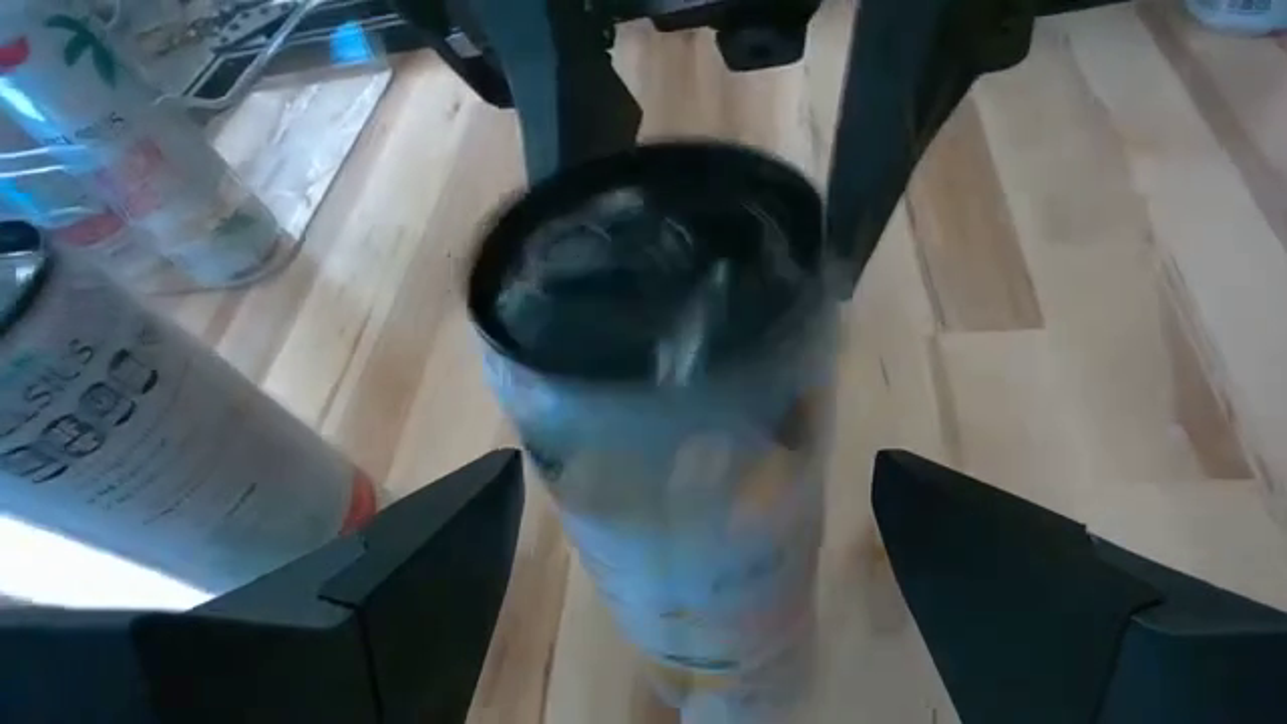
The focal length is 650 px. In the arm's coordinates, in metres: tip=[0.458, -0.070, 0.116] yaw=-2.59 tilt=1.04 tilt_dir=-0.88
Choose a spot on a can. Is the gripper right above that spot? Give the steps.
Can: pixel (163, 465)
Where the gripper would land: (771, 665)
Offset right in the picture ≈ -0.132 m
Offset up in the picture ≈ 0.025 m
Picture right, in the arm's axes = (cos(yaw), sin(yaw)) = (cos(-2.59), sin(-2.59)) = (-0.852, -0.524)
Picture up, in the arm's axes = (-sin(yaw), cos(yaw)) = (0.524, -0.852)
Move = offset right × picture right + offset up × picture up = -0.132 × (-0.852, -0.524) + 0.025 × (0.524, -0.852) = (0.126, 0.048) m
New position = tip + move = (0.458, -0.070) + (0.126, 0.048) = (0.584, -0.022) m
Length of the move = √(0.126² + 0.048²) = 0.135 m
Lined up (within 0.02 m)? 0.135 ≥ 0.02, so no
